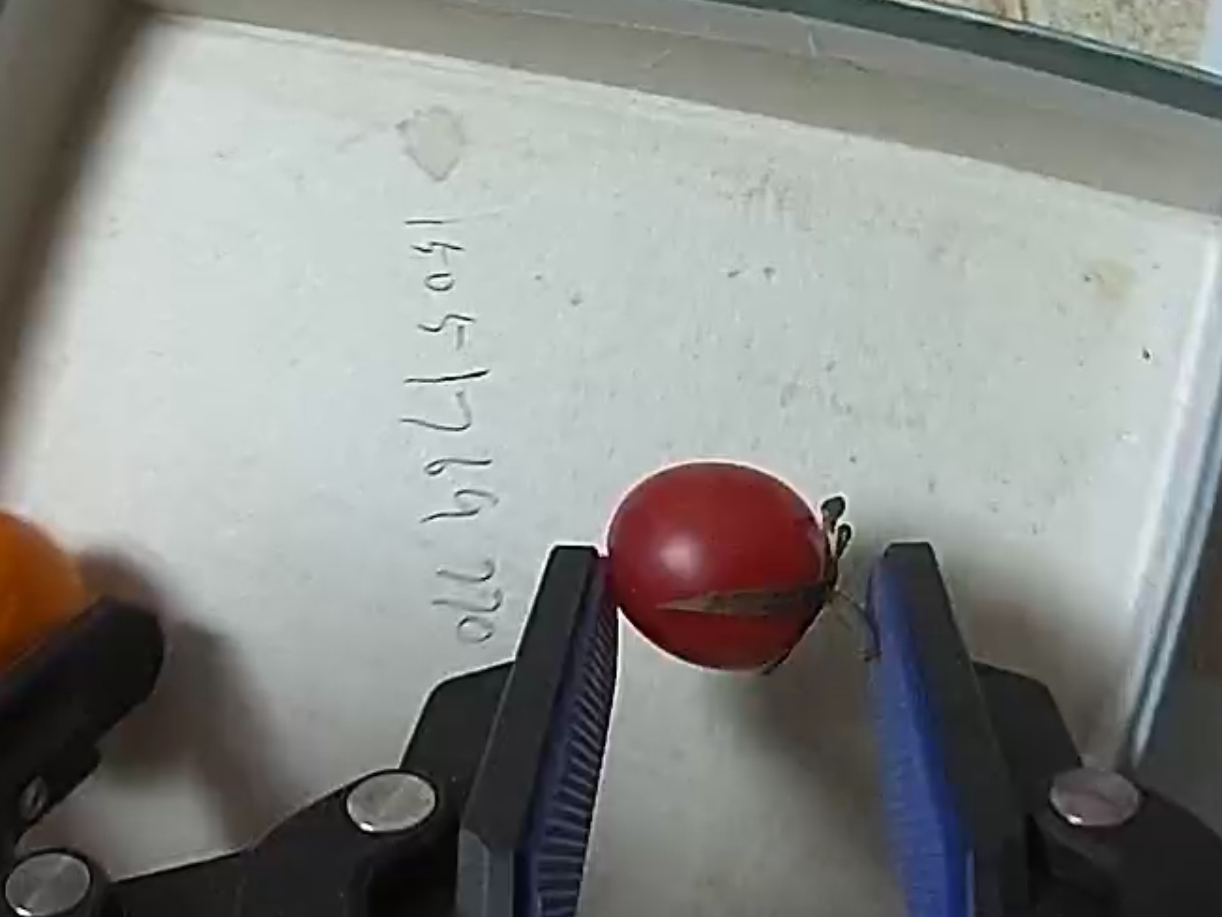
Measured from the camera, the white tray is 18.4 centimetres away.
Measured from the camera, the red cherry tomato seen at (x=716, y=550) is 11.5 centimetres away.
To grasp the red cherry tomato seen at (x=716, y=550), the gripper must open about 2.4 centimetres.
